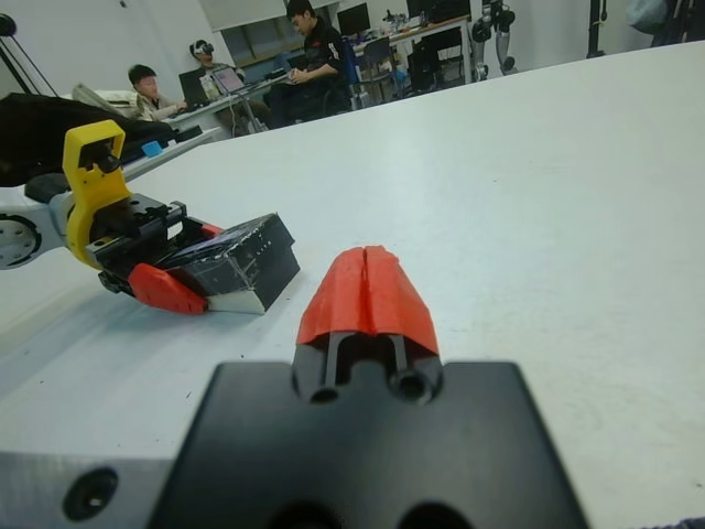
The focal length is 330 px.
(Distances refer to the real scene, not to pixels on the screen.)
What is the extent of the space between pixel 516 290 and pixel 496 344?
3.6cm

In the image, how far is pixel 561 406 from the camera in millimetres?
115

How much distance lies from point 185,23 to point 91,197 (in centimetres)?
448.0

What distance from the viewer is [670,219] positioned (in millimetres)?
171

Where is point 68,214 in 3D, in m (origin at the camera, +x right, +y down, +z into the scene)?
(-0.218, -0.053, 0.241)

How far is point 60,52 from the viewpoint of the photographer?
2.524 metres

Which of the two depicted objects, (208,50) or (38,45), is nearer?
(38,45)

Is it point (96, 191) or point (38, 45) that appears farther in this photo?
point (38, 45)

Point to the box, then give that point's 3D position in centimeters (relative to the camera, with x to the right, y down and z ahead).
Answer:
[243, 290], at (-7.2, 0.3, 19.8)

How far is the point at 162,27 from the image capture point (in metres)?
3.197

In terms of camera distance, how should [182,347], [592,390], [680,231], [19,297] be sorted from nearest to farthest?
1. [592,390]
2. [680,231]
3. [182,347]
4. [19,297]

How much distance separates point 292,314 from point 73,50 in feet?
12.743

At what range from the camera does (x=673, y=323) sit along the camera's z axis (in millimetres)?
128

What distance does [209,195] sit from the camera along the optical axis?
0.452m

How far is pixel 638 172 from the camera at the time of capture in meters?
0.213

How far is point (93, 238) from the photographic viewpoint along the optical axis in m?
0.238

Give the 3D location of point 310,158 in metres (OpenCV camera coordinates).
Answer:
(-0.074, -0.178, 0.459)

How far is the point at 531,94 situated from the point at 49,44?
12.341ft
